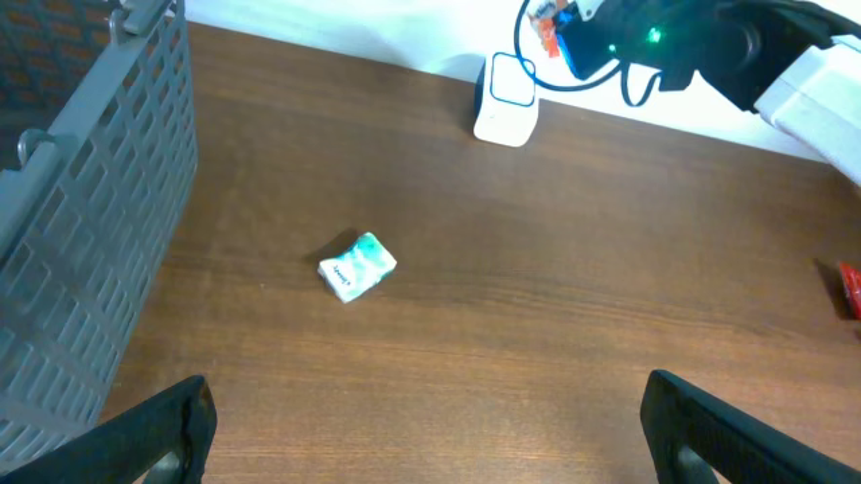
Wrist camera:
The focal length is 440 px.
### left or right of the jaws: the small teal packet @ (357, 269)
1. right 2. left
2. left

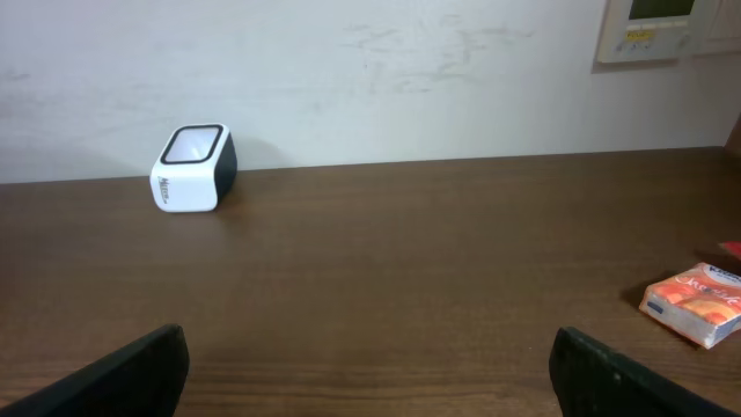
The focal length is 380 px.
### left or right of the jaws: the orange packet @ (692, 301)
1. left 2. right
2. right

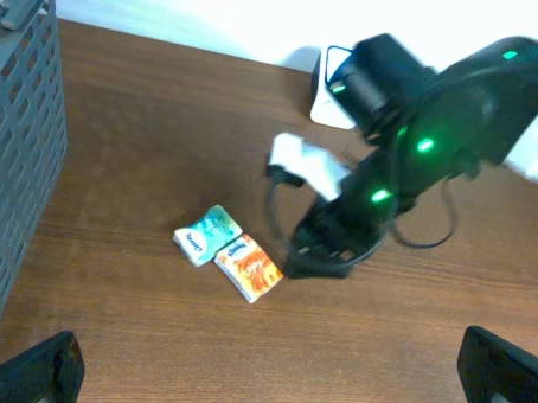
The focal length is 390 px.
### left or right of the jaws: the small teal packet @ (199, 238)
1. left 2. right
1. left

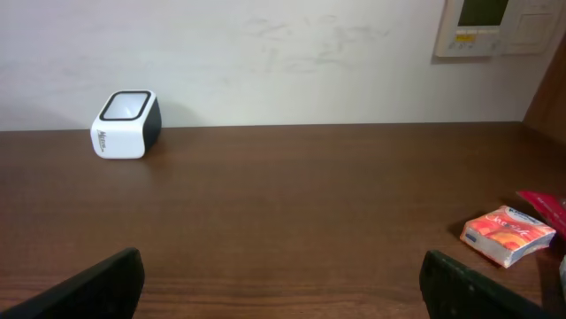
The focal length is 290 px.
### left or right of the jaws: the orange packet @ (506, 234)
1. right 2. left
1. right

